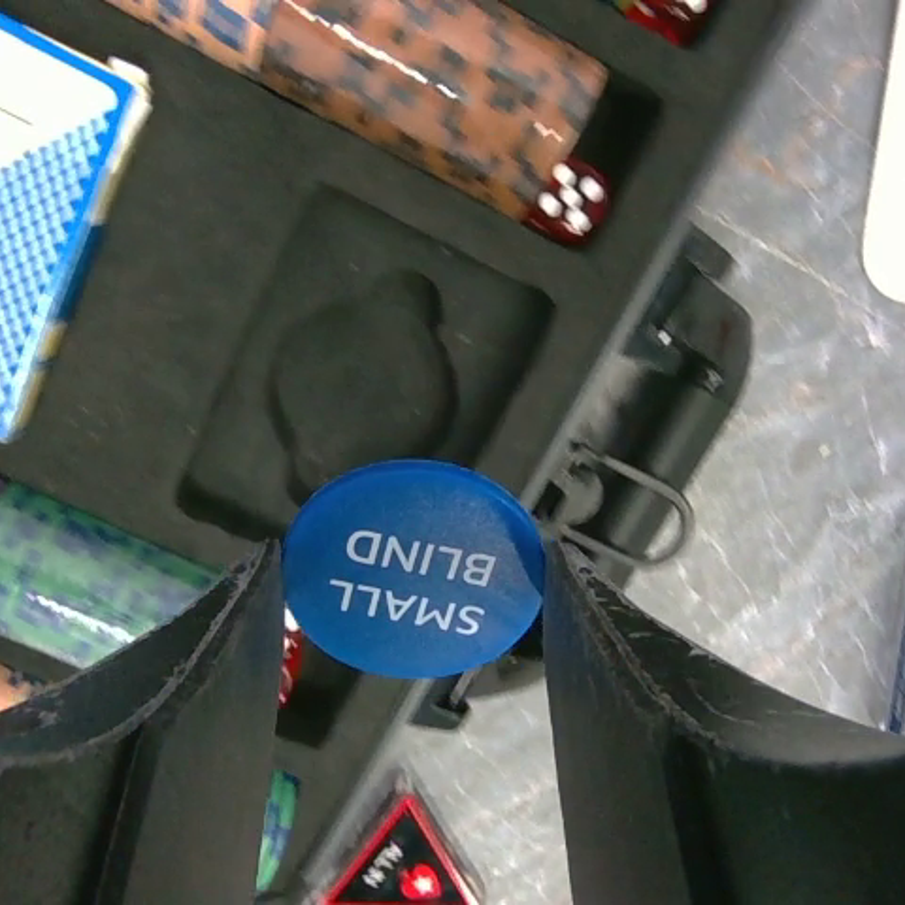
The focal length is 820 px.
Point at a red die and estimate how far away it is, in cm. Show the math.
Pixel: (566, 212)
Edge pixels: (553, 237), (593, 169)
Apparent size = √((593 - 553)² + (237 - 169)²) = 79 px
Physical size ≈ 1.9 cm
Depth = focal length × physical size / apparent size = 820 × 1.9 / 79 = 19.7 cm
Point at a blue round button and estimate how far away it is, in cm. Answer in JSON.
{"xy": [411, 547], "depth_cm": 14.3}
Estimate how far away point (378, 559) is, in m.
0.14
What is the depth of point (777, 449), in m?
0.27
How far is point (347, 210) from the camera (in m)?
0.20
